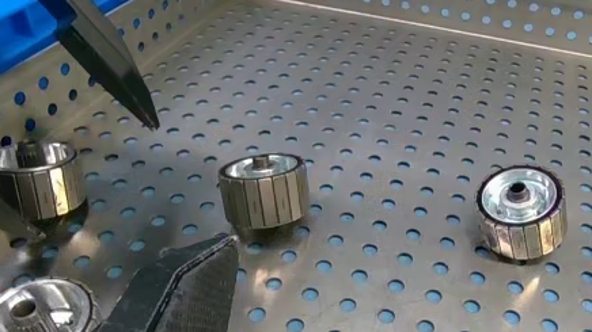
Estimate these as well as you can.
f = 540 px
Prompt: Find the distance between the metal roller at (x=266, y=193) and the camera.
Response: 21 cm

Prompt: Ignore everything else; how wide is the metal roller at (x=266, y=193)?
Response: 3 cm

